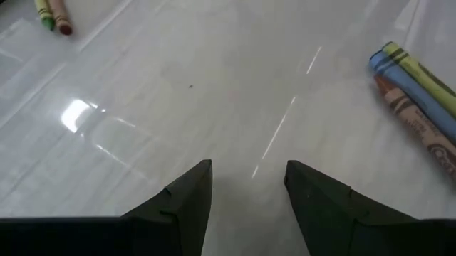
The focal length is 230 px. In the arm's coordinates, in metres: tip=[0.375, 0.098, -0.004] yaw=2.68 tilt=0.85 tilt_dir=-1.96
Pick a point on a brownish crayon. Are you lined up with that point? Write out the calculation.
Brownish crayon: pixel (436, 142)
Going straight down, the gripper lands at: (251, 172)
Gap right in the image ~ 0.085 m
Gap up in the image ~ 0.009 m
Image right, in the arm's axes = (cos(yaw), sin(yaw)) = (cos(2.68), sin(2.68)) = (-0.895, 0.445)
Image up, in the arm's axes = (-sin(yaw), cos(yaw)) = (-0.445, -0.895)
Move = gap right * image right + gap up * image up = 0.085 * (-0.895, 0.445) + 0.009 * (-0.445, -0.895) = (-0.080, 0.030) m
New position = tip + move = (0.375, 0.098) + (-0.080, 0.030) = (0.295, 0.128) m
Length of the move = sqrt((-0.080)**2 + 0.030**2) = 0.085 m
Lined up (within 0.02 m)? 0.085 >= 0.02, so no
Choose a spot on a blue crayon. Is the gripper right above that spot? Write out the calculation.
Blue crayon: pixel (385, 67)
Going straight down, the gripper lands at: (251, 172)
Gap right in the image ~ 0.075 m
Gap up in the image ~ 0.053 m
Image right, in the arm's axes = (cos(yaw), sin(yaw)) = (cos(2.68), sin(2.68)) = (-0.895, 0.445)
Image up, in the arm's axes = (-sin(yaw), cos(yaw)) = (-0.445, -0.895)
Move = gap right * image right + gap up * image up = 0.075 * (-0.895, 0.445) + 0.053 * (-0.445, -0.895) = (-0.091, -0.014) m
New position = tip + move = (0.375, 0.098) + (-0.091, -0.014) = (0.284, 0.084) m
Length of the move = sqrt((-0.091)**2 + (-0.014)**2) = 0.092 m
Lined up (within 0.02 m)? 0.092 >= 0.02, so no
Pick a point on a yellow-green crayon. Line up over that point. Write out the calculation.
Yellow-green crayon: pixel (436, 87)
Going straight down, the gripper lands at: (251, 172)
Gap right in the image ~ 0.094 m
Gap up in the image ~ 0.037 m
Image right, in the arm's axes = (cos(yaw), sin(yaw)) = (cos(2.68), sin(2.68)) = (-0.895, 0.445)
Image up, in the arm's axes = (-sin(yaw), cos(yaw)) = (-0.445, -0.895)
Move = gap right * image right + gap up * image up = 0.094 * (-0.895, 0.445) + 0.037 * (-0.445, -0.895) = (-0.101, 0.009) m
New position = tip + move = (0.375, 0.098) + (-0.101, 0.009) = (0.274, 0.107) m
Length of the move = sqrt((-0.101)**2 + 0.009**2) = 0.101 m
Already lined up (within 0.02 m)? 0.101 >= 0.02, so no
